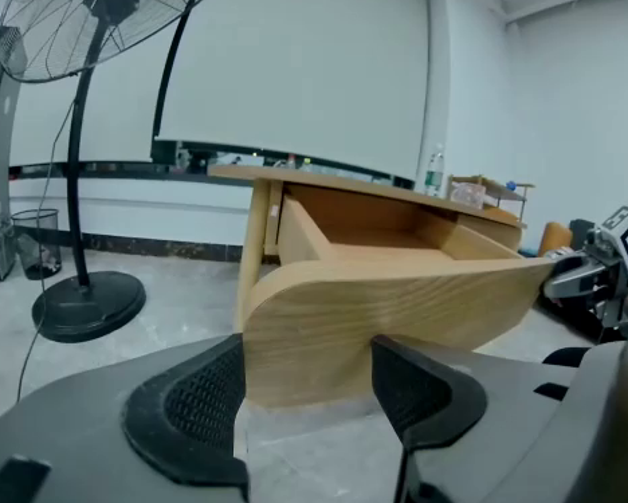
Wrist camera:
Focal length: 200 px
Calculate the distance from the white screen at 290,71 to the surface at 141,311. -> approximately 54in
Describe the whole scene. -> A gripper with two fingers is in front of a light wooden table with an open, empty drawer. A standing fan and a mesh bin are on the left, and large white boards are behind the table. A plastic bottle and a small rack can be seen towards the right, with part of a robotic device at the right edge.
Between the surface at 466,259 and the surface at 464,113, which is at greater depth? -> the surface at 464,113
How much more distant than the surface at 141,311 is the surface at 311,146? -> approximately 23in
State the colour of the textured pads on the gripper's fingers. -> Black
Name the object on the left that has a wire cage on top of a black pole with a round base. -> A standing fan
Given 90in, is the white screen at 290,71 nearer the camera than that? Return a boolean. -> true
